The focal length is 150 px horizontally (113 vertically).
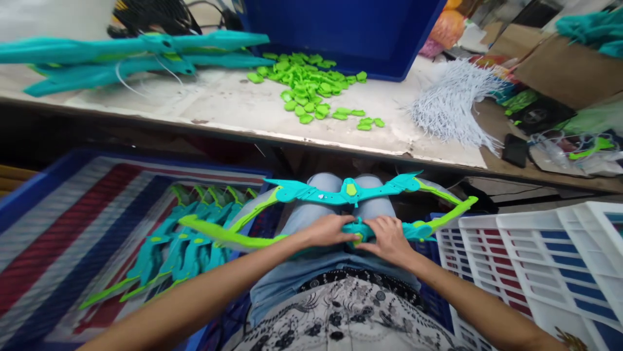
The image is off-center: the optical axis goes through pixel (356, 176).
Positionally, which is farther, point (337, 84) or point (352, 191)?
point (337, 84)

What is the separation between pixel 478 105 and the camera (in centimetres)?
58.5

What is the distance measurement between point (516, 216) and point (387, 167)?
0.486m

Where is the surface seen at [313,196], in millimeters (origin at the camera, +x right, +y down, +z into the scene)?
(-106, 65, 378)

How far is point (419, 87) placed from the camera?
557 millimetres

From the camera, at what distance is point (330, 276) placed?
30.1 cm

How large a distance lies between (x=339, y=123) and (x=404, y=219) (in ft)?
4.209

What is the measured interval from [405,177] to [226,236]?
1.416 feet

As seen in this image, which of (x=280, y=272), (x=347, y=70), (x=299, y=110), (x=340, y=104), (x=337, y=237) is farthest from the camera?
(x=347, y=70)

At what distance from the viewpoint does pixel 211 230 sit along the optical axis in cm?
28.3

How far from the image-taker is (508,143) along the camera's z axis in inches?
19.62

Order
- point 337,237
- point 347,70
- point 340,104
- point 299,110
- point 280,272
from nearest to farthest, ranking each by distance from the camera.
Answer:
point 337,237 → point 280,272 → point 299,110 → point 340,104 → point 347,70

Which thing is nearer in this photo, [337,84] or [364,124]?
[364,124]

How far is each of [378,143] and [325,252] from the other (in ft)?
1.193

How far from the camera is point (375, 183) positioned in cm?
45.1

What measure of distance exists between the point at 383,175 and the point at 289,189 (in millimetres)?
525

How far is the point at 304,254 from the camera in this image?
0.343 metres

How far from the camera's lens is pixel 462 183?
96.3cm

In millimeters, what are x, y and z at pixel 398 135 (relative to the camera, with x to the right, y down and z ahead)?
(116, -145, 424)

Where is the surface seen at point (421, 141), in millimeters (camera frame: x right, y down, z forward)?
(183, -129, 434)

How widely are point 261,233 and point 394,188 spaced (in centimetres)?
62.9

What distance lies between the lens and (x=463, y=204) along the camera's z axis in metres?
0.410

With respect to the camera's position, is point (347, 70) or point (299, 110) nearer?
point (299, 110)
